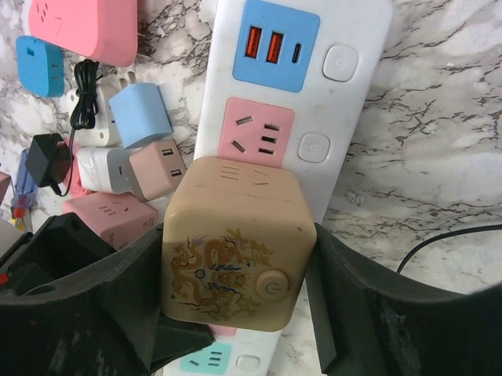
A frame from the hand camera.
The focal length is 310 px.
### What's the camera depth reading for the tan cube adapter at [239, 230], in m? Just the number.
0.107

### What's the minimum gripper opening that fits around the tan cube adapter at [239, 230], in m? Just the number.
0.052

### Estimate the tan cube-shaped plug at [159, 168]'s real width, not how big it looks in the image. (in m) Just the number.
0.048

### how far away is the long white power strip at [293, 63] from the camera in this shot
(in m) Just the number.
0.140

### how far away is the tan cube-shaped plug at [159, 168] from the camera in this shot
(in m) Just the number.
0.239

